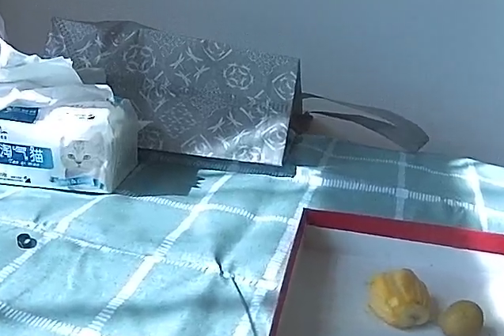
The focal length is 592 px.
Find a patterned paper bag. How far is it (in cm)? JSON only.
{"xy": [195, 94], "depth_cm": 61.9}
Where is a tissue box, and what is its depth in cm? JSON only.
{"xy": [61, 149], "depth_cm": 53.2}
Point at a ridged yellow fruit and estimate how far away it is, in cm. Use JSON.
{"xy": [399, 296], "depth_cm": 35.7}
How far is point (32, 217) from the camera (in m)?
0.492
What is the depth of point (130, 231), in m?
0.482
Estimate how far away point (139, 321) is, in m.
0.373
